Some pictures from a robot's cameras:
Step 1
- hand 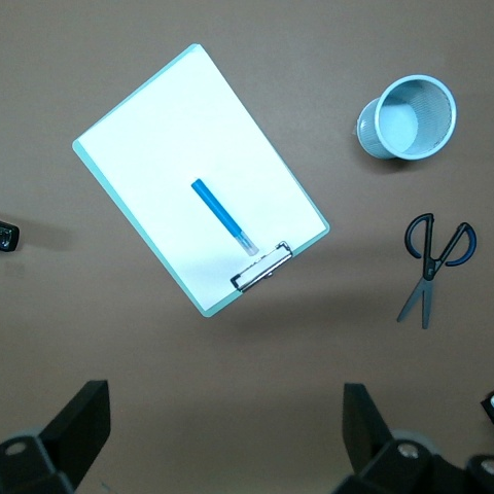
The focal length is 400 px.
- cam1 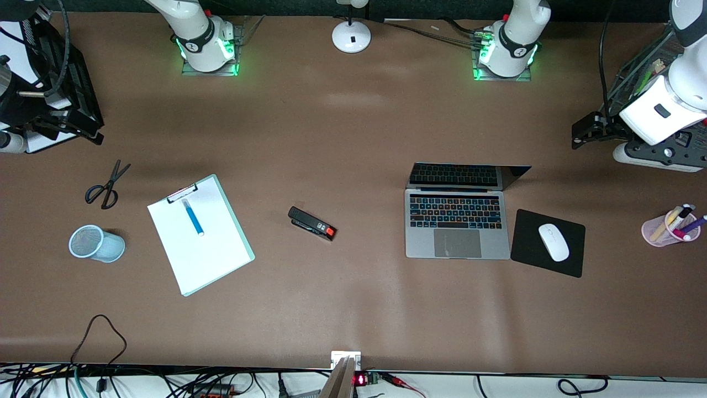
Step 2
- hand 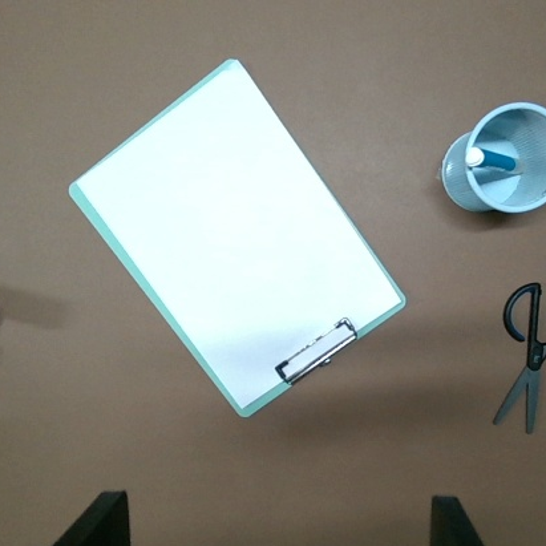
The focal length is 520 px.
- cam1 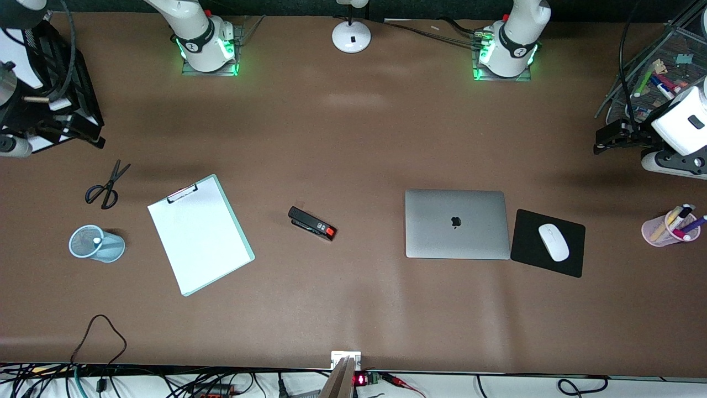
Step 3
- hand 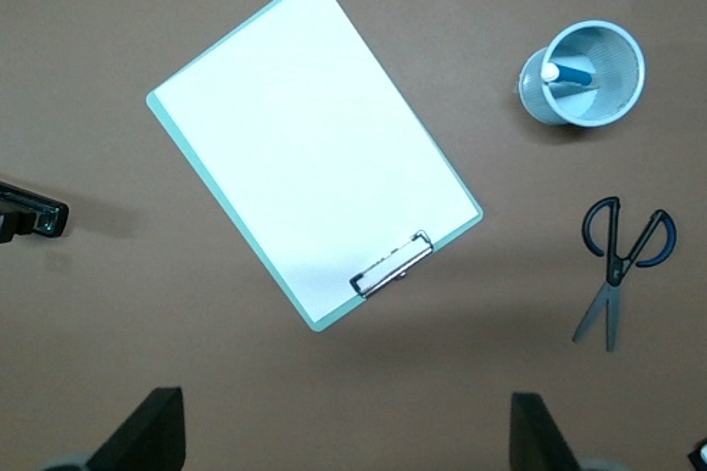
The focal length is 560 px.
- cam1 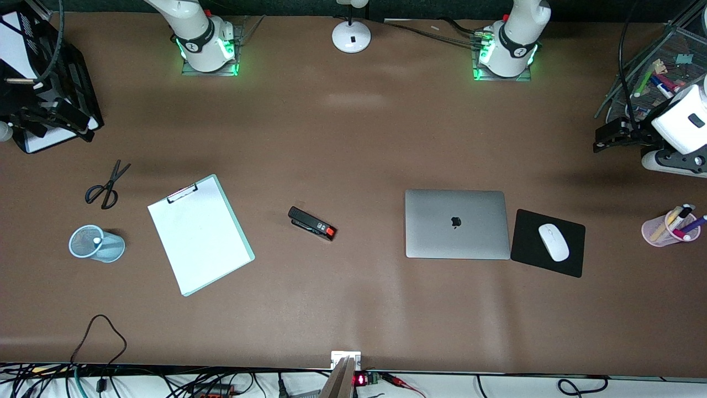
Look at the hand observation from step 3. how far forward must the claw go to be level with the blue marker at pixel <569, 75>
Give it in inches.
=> The forward offset of the blue marker at pixel <569, 75> from the gripper's fingertips along the tool axis is 13.9 inches.
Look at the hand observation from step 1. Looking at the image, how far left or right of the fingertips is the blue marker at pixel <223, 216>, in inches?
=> The lateral shift required before the jaws line up with the blue marker at pixel <223, 216> is 1.2 inches left.
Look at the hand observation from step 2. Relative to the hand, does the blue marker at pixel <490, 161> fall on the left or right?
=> Aligning the TCP with the blue marker at pixel <490, 161> requires a shift to the right.
